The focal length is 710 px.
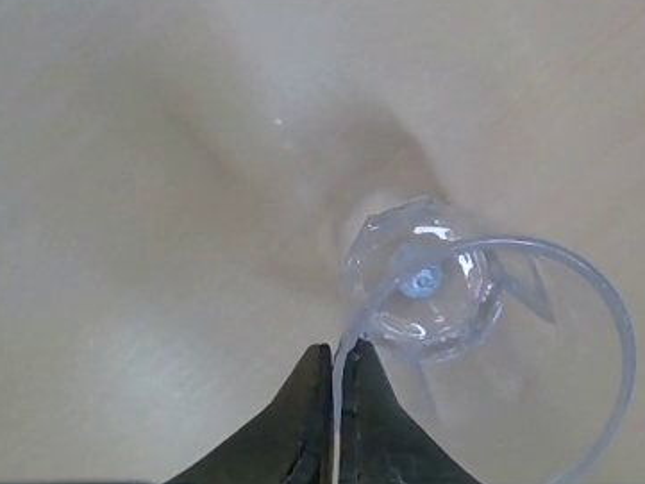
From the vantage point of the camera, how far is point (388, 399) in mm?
107

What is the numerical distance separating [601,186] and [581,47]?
0.156 ft

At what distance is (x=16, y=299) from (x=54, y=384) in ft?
0.098

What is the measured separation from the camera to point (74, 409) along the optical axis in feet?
0.737

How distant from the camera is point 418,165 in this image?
22.2cm

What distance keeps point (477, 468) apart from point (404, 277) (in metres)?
0.088

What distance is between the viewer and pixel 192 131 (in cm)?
20.6

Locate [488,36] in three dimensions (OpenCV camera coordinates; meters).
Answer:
(0.051, -0.062, 0.213)

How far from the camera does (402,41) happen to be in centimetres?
20.9

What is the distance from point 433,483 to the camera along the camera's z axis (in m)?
0.075

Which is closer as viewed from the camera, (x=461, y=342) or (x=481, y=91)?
(x=481, y=91)

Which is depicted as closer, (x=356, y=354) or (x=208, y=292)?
(x=356, y=354)

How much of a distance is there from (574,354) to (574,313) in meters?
0.017

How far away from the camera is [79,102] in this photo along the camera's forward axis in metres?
0.197

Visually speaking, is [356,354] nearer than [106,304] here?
Yes

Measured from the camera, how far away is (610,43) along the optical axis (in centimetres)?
22.1

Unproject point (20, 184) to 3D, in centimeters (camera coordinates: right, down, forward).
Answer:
(-8.3, -1.6, 20.1)
